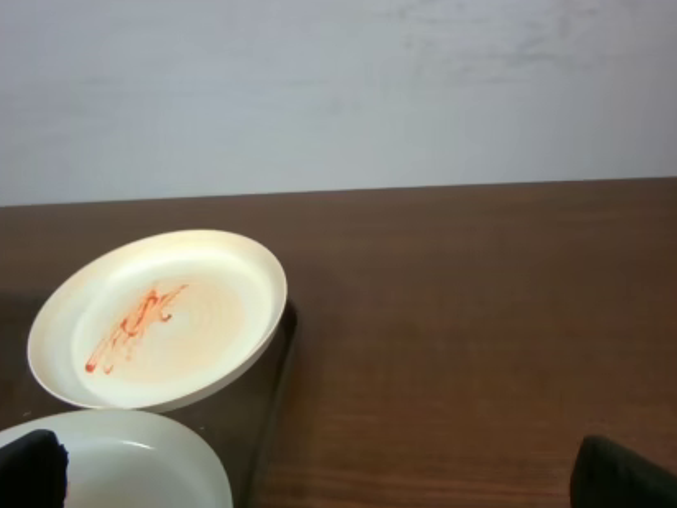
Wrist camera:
What's the camera depth reading for point (349, 60)? No need to be exact. -> Depth: 0.56 metres.
depth from camera for point (405, 132)
No need to be exact. -> Looks like 0.59 metres.
Estimate the real-world distance between point (349, 60) and point (232, 110). No need to be exact. -> Somewhere around 0.14 metres.
What's the spatial distance between point (426, 53) and point (255, 101)? No need to be exact. -> That's roughly 0.19 metres.
what depth is point (426, 53) at
No need to be exact. -> About 0.55 metres.
